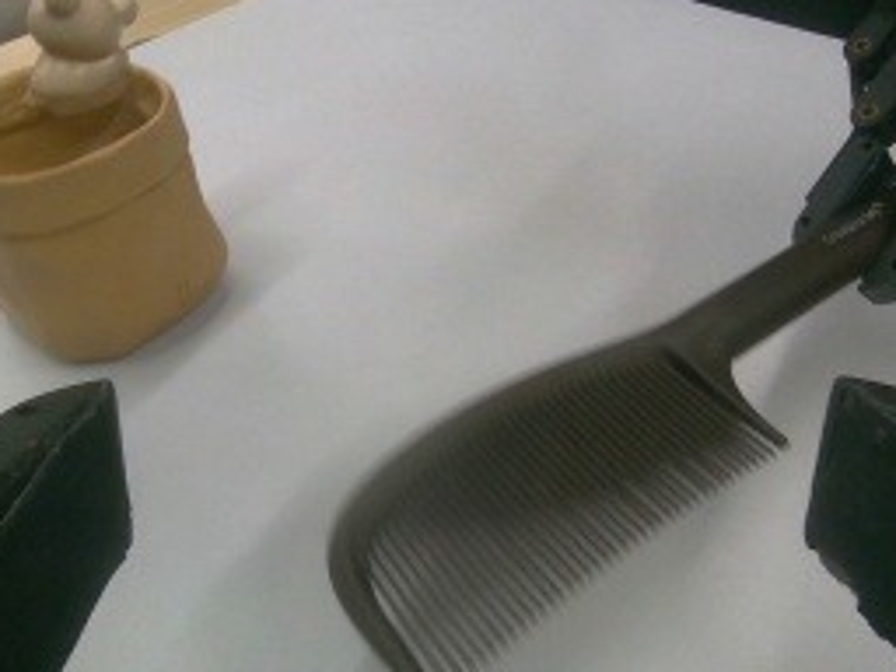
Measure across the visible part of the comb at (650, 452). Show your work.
Physical size ≈ 4.3 cm
Opposite edges: (582, 359), (690, 506)
Apparent size = √((690 - 582)² + (506 - 359)²) = 182 px
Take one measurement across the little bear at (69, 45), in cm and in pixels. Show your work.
Physical size ≈ 2.5 cm
Opposite edges: (36, 45), (120, 45)
Apparent size = 120 - 36 = 84 px
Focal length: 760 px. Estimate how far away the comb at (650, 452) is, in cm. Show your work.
Depth = focal length × physical size / apparent size = 760 × 4.3 / 182 = 18.0 cm
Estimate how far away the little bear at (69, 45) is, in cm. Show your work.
Depth = focal length × physical size / apparent size = 760 × 2.5 / 84 = 22.6 cm
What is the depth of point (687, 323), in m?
0.197
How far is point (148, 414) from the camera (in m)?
0.248
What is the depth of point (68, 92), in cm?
24.1
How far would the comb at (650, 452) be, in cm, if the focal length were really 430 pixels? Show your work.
Depth = focal length × physical size / apparent size = 430 × 4.3 / 182 = 10.2 cm
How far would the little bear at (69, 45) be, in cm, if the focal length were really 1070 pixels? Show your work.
Depth = focal length × physical size / apparent size = 1070 × 2.5 / 84 = 31.8 cm
